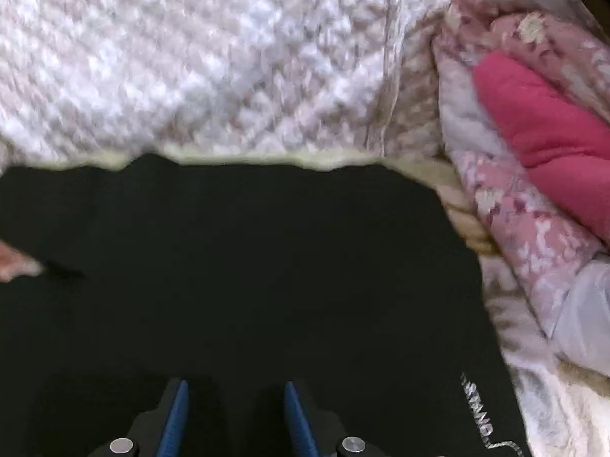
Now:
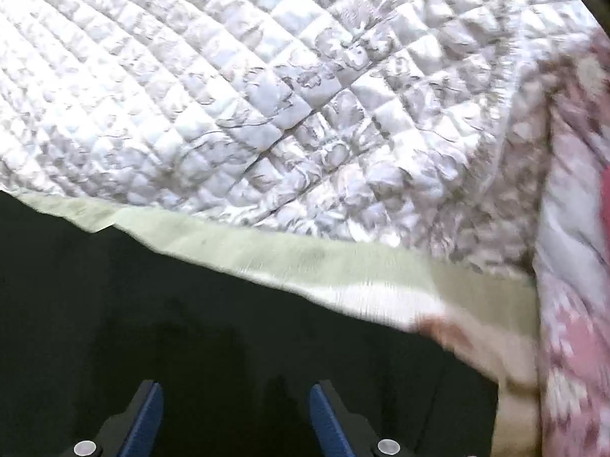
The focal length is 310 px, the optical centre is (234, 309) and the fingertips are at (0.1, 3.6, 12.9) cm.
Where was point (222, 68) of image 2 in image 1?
[213, 47]
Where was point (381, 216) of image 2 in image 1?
[328, 138]
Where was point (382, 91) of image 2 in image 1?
[317, 55]
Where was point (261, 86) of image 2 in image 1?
[240, 57]
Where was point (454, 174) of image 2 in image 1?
[372, 100]
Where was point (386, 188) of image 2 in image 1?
[328, 115]
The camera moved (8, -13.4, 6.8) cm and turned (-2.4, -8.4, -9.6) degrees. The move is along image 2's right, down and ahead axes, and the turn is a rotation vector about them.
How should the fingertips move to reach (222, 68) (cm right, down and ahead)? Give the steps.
Match in image 1: (213, 47)
Lens distortion: too large to triangulate
Depth by eye ≈ 20.7 cm
Right of the camera ≈ -1.0 cm
Down from the camera ≈ -20.7 cm
Offset = (right, down, depth) − fingertips = (-1.0, -20.7, 20.7) − (0.1, 3.6, 12.9) = (-1.1, -24.3, 7.8) cm
Between the fingers? no
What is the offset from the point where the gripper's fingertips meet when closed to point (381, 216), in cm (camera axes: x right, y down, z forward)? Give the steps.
Match in image 1: (328, 138)
Lens distortion: too large to triangulate
Depth by eye ≈ 26.3 cm
Right of the camera ≈ 14.0 cm
Down from the camera ≈ -8.8 cm
Offset = (right, down, depth) − fingertips = (14.0, -8.8, 26.3) − (0.1, 3.6, 12.9) = (13.9, -12.4, 13.4) cm
Between the fingers? no
